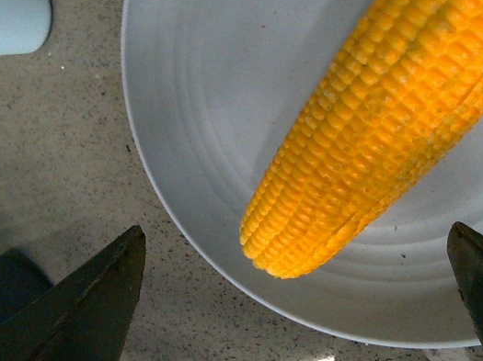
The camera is 164mm above the work surface.
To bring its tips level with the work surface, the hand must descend 75mm.
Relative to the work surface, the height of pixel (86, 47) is 0mm.
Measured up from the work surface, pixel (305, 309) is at 24mm.
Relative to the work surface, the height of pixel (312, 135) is 48mm.
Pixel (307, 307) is 23mm above the work surface.
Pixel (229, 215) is 16mm above the work surface.
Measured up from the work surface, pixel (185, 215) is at 27mm.
